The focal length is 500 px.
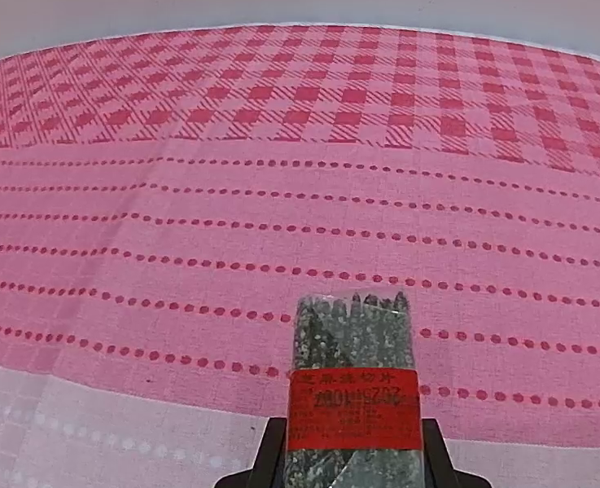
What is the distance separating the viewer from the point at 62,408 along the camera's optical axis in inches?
5.35

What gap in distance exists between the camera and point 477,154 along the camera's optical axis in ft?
0.701

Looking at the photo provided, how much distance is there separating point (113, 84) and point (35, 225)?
139mm

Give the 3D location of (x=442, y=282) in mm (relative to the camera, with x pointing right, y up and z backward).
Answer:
(47, -12, -161)

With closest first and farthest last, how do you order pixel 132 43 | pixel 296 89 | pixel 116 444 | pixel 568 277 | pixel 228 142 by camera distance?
pixel 116 444, pixel 568 277, pixel 228 142, pixel 296 89, pixel 132 43

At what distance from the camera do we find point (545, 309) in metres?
0.149

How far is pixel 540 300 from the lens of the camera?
0.152m

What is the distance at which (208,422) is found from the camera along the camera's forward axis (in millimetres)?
131

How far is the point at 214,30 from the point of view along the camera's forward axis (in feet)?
1.170

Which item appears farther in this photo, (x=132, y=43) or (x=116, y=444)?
(x=132, y=43)

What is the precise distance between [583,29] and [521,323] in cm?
27.3

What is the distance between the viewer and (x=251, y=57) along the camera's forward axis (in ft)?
1.008

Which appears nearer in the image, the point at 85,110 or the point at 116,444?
the point at 116,444

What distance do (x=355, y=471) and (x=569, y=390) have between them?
81 millimetres

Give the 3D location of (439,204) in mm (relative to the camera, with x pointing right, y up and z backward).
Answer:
(54, 16, -190)

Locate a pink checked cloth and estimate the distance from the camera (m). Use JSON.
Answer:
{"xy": [353, 212], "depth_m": 0.189}

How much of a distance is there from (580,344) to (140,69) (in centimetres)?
30.5

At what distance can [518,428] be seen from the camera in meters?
0.121
